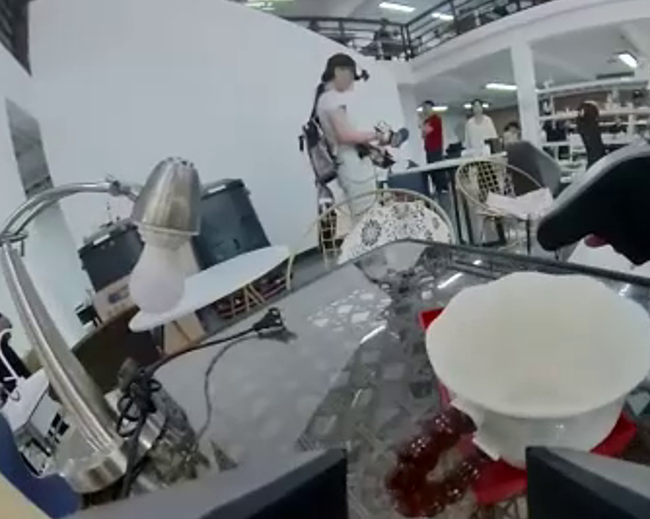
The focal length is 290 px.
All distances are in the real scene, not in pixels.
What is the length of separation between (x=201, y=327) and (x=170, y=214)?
88.13 inches

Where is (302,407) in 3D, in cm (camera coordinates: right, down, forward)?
(-2.7, 13.4, 26.0)

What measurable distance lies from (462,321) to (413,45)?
268.50 inches

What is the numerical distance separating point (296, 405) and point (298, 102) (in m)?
3.51

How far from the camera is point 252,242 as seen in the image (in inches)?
101.61

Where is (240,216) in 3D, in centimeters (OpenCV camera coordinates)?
(-69.1, -34.9, 253.7)

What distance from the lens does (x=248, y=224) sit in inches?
101.38

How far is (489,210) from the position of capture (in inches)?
51.93

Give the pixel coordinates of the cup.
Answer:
[536,360]

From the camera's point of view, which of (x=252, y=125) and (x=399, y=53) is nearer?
(x=252, y=125)

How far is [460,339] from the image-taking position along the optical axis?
127mm

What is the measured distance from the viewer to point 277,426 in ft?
0.81

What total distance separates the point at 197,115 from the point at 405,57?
436.0 cm

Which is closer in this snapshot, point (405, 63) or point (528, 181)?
point (528, 181)

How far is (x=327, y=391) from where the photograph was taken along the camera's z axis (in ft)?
0.88

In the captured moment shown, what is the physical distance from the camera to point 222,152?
9.758ft

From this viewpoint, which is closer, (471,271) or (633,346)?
(633,346)

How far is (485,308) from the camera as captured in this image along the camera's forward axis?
14.0 cm
